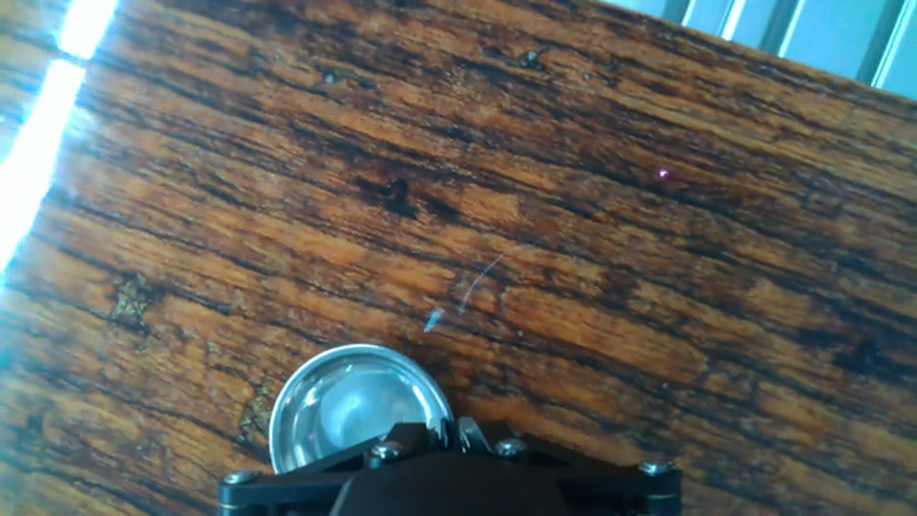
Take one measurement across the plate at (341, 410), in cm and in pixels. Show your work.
Real size ≈ 6.1 cm
Edges: (270, 420), (431, 379)
Size in the image = √((431 - 270)² + (420 - 379)²) = 166 px
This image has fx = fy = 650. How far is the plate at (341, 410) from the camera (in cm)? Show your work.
Distance = focal length × real size / size in the image = 650 × 6.1 / 166 = 23.9 cm
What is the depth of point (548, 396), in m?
0.27
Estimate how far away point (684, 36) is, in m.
0.26
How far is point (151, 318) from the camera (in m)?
0.28
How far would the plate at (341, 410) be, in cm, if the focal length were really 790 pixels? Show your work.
Distance = focal length × real size / size in the image = 790 × 6.1 / 166 = 29.0 cm
